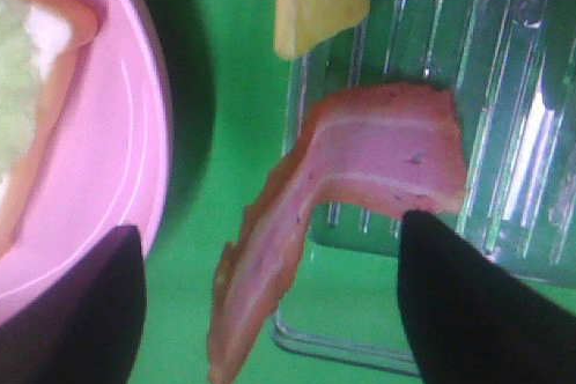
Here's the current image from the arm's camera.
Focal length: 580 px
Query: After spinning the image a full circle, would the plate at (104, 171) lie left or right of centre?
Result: left
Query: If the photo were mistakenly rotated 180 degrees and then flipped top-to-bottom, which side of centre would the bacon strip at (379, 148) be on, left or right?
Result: left
